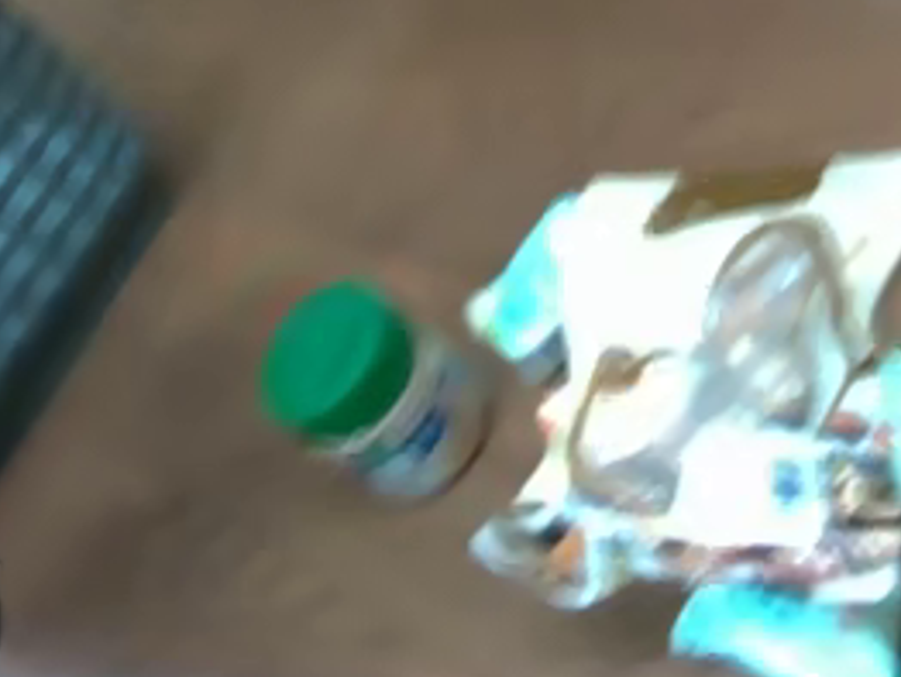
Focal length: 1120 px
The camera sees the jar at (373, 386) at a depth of 451 millimeters.
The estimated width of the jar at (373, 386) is 66 millimeters.
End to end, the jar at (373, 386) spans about 101 millimeters.
